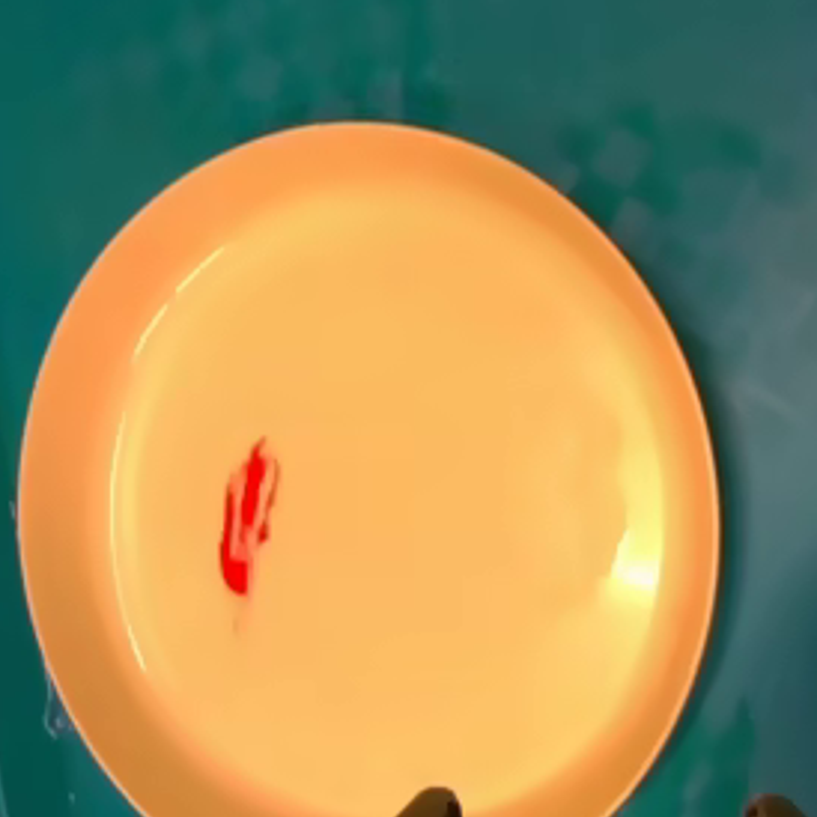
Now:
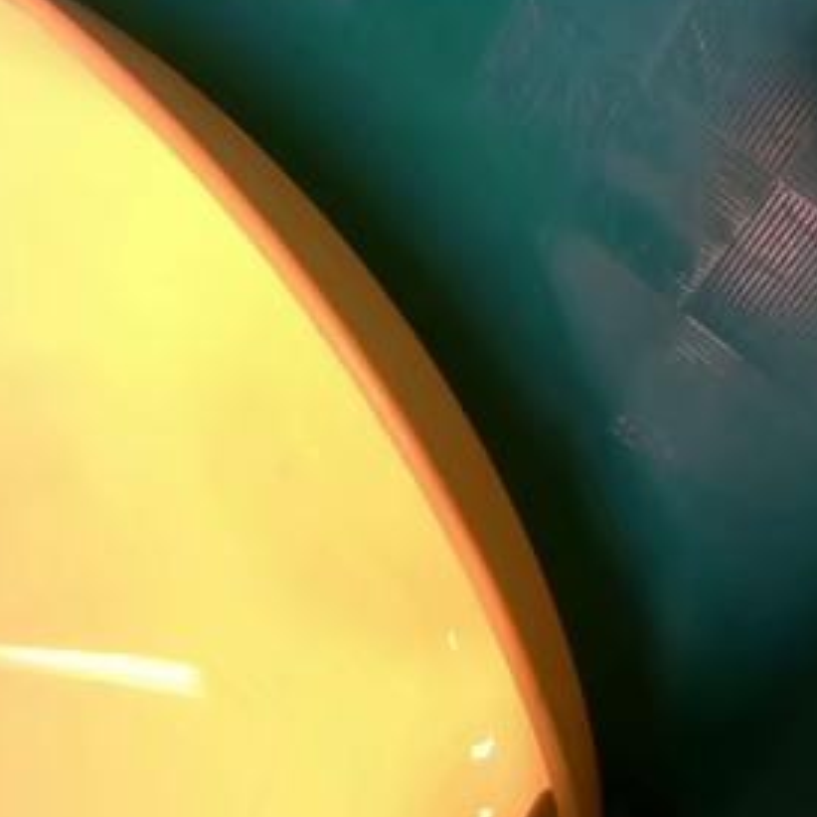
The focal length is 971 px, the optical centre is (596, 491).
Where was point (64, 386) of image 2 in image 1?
[425, 442]
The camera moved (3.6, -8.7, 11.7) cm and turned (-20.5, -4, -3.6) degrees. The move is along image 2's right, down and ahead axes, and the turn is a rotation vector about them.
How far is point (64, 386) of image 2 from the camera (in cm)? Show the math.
Same point in image 1: (425, 442)
Lens distortion: small
Without the rotation = (425, 442) rotated by (20.5, 4, 3.6) degrees = (498, 64)
Disparity in x = 498 - 64 = 434 px
Pixels from centre = 498 - 596 = -98 px
Depth = (focal length * move right - pixels from centre * move ahead) / disparity = (971 * 3.6 - (-98) * 11.7) / 434 = (3495.6 - (-1146.6)) / 434 = 4642.2 / 434 = 10.7 cm
